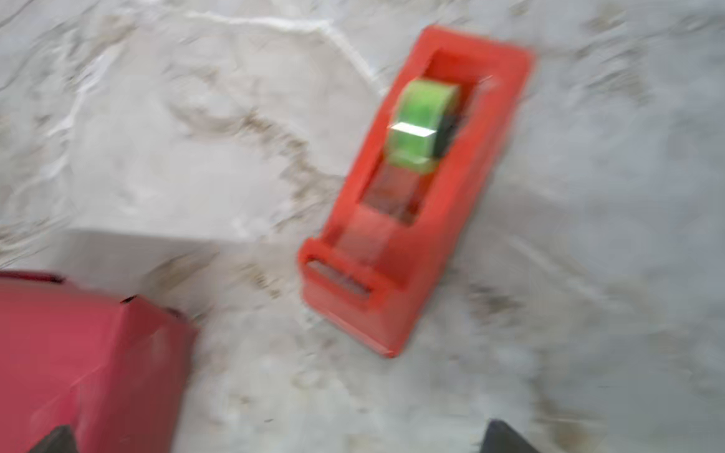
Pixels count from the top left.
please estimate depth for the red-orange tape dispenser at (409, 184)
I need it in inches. 8
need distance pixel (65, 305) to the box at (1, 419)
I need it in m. 0.05
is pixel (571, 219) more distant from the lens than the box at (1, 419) Yes.
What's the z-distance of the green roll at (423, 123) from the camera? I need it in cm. 20
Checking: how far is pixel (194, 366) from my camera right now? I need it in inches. 9
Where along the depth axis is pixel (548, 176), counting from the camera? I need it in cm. 27
